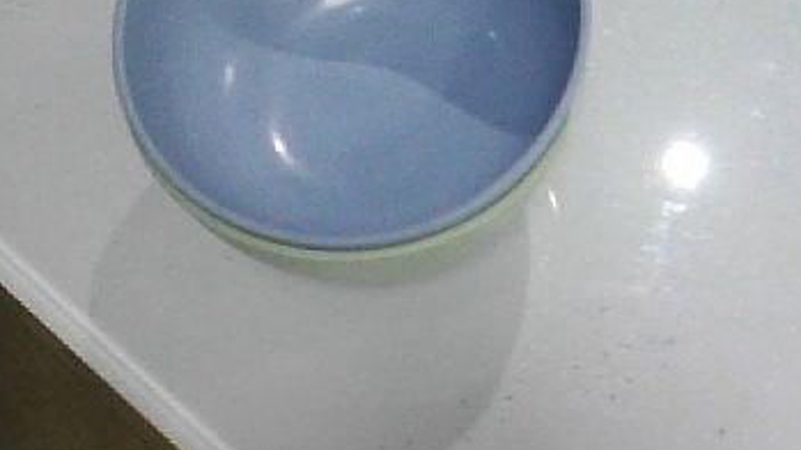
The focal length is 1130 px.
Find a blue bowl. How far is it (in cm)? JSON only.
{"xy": [352, 5], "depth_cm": 37.6}
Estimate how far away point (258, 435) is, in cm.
34.4
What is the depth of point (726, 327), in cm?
35.9
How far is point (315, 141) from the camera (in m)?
0.37
